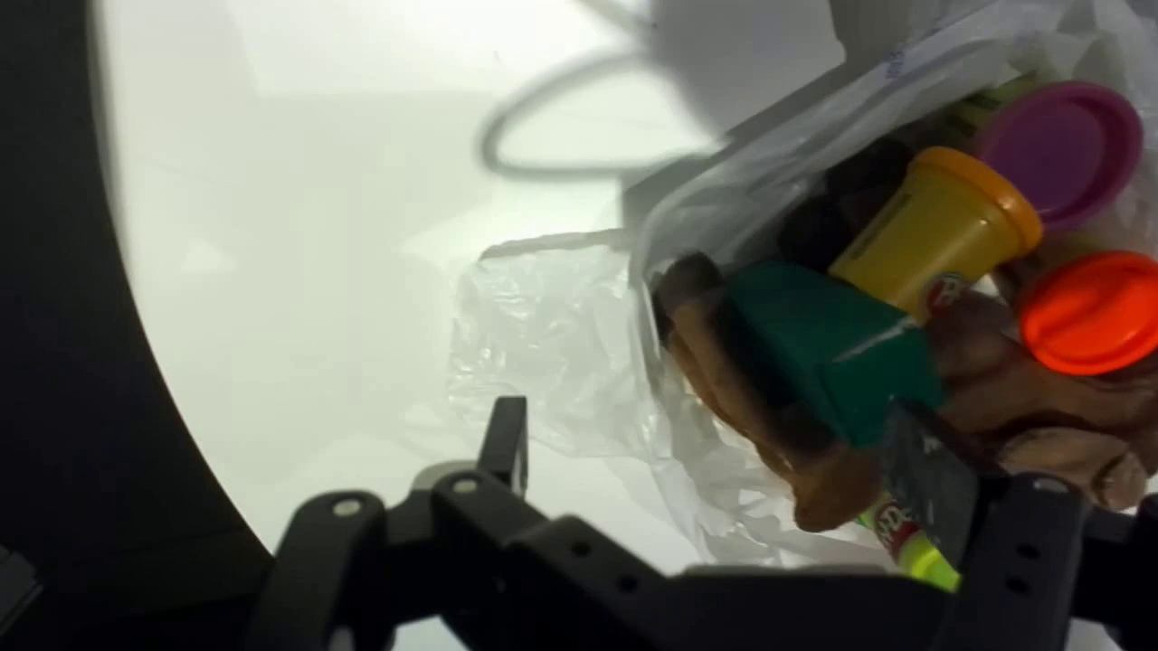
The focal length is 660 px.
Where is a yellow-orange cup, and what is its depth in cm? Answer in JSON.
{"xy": [941, 227], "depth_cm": 22.9}
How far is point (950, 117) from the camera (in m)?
0.254
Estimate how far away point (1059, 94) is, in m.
0.218
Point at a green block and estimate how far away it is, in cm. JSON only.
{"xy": [814, 344], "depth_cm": 22.6}
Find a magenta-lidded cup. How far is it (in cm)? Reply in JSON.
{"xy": [1054, 154], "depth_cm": 22.6}
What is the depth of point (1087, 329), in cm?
25.2
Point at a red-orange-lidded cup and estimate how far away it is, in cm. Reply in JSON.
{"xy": [1090, 311], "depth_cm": 25.0}
